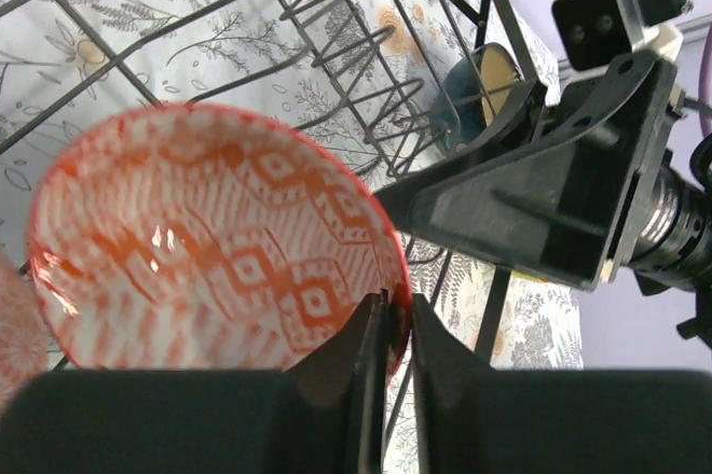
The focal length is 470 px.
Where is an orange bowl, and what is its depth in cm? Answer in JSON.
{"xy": [215, 246], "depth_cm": 17.1}
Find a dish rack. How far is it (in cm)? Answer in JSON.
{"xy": [399, 133], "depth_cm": 39.2}
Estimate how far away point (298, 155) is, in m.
0.144
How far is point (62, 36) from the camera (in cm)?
19.2
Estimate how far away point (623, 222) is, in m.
0.192
